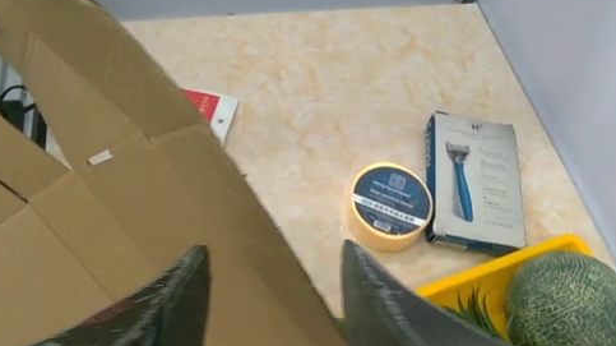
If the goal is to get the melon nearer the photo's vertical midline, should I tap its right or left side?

right

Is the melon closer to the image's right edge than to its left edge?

yes

